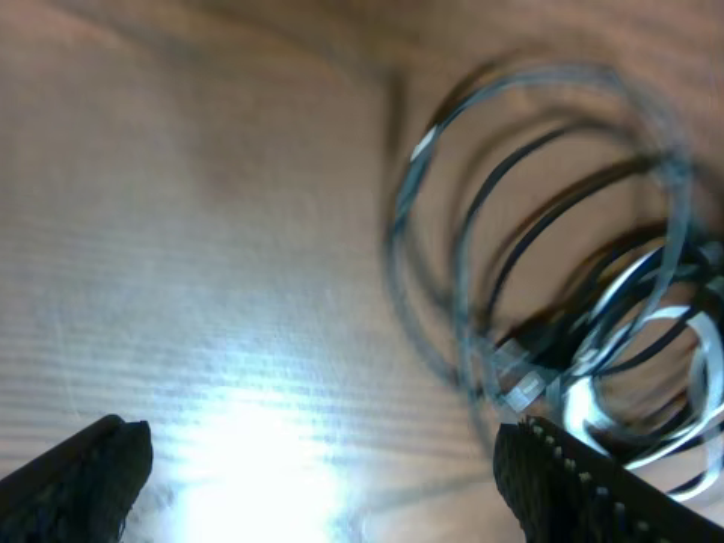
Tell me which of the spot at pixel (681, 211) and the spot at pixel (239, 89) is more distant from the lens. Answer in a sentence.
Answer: That's the spot at pixel (681, 211).
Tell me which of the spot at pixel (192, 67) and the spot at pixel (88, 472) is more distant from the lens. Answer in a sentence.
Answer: That's the spot at pixel (192, 67).
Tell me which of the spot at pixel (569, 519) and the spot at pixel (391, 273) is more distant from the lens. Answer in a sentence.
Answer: That's the spot at pixel (391, 273).
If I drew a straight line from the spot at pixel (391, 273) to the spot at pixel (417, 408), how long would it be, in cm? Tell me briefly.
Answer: Roughly 7.2 centimetres.
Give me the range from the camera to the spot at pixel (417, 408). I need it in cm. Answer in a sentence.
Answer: It's roughly 24.9 centimetres from the lens.
